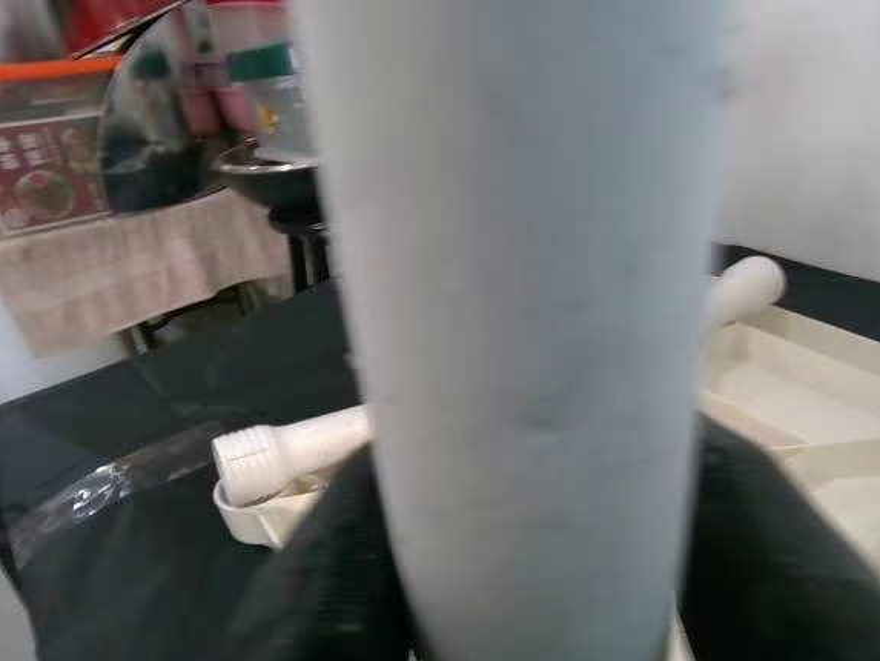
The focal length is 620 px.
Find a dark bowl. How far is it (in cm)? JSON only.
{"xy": [272, 185], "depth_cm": 94.6}
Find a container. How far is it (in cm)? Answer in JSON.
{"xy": [266, 69], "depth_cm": 88.9}
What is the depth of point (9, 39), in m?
1.000
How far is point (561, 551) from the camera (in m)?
0.056
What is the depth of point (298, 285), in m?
1.083
